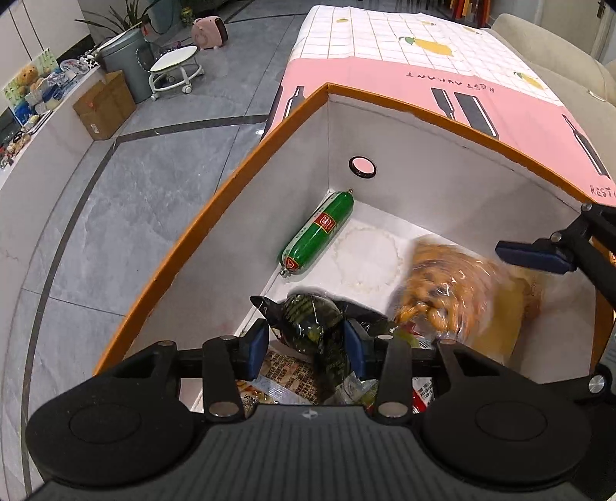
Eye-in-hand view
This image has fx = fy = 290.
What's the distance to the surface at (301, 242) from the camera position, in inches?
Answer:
Roughly 8.5in.
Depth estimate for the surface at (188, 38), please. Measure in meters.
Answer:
The camera is 1.570m from the surface at (188, 38).
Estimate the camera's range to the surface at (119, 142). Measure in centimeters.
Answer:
Roughly 101.1cm from the viewpoint.
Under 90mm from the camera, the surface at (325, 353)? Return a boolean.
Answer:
False
